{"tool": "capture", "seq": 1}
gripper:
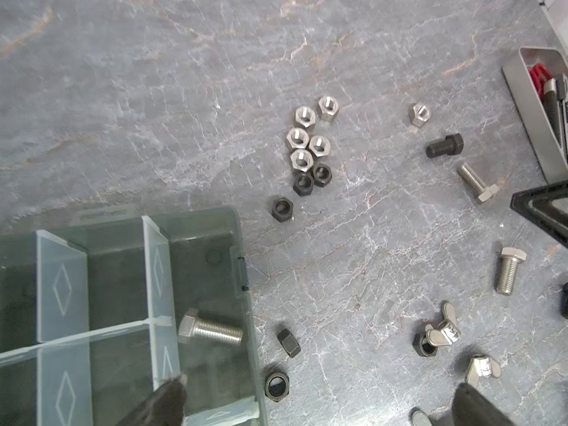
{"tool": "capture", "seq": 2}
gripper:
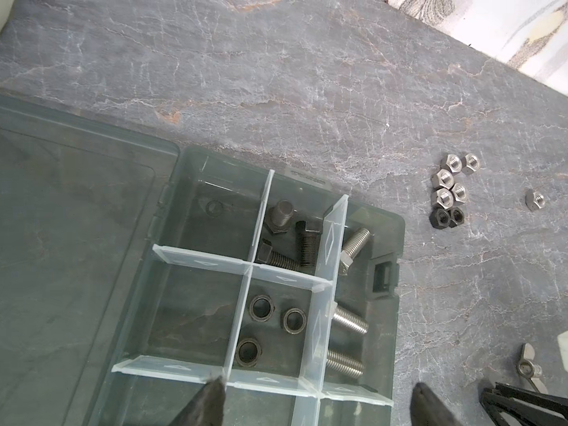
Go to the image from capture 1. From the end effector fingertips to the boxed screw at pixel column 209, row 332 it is 6 in.
